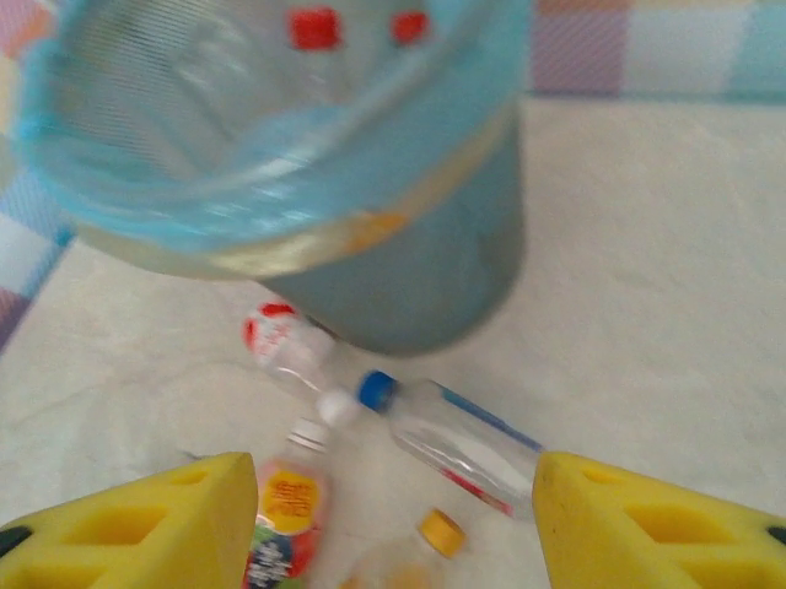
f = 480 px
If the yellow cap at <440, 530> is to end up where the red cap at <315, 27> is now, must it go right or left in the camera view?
left
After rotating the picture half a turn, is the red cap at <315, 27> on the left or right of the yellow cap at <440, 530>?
right
